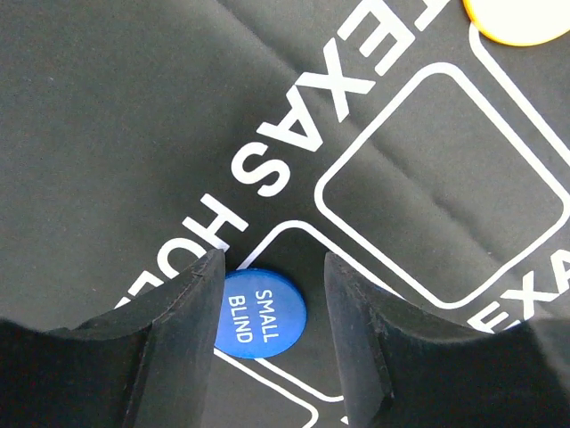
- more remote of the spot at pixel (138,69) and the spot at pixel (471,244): The spot at pixel (471,244).
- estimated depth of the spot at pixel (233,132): 0.130 m.
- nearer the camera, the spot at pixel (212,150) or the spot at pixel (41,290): The spot at pixel (212,150).
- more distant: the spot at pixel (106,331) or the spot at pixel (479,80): The spot at pixel (479,80).
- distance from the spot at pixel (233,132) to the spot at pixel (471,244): 0.112 m.
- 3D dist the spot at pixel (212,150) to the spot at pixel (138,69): 0.037 m.
